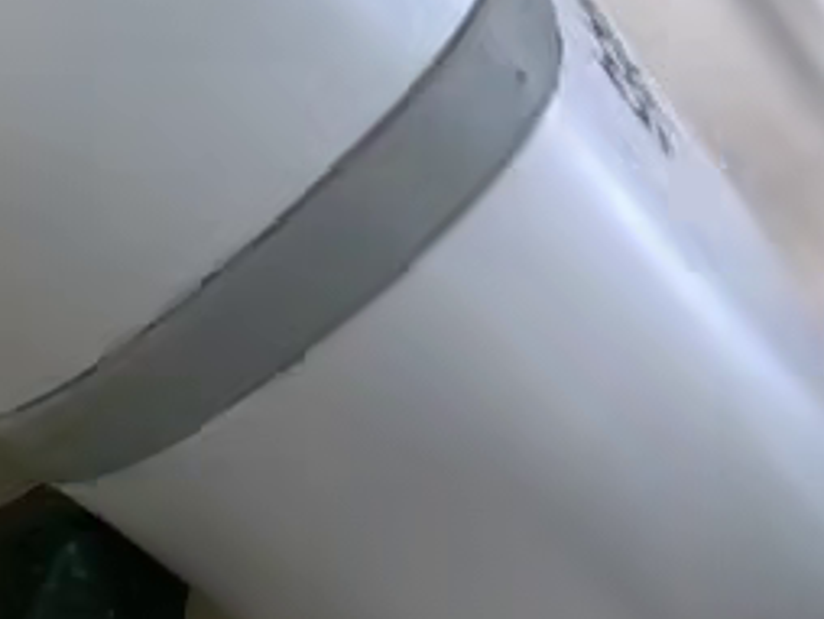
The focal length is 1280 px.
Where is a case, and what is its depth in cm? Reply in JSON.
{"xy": [351, 303], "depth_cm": 6.6}
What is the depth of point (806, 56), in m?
0.251
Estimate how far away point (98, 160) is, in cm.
6.2
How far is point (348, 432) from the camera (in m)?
0.069
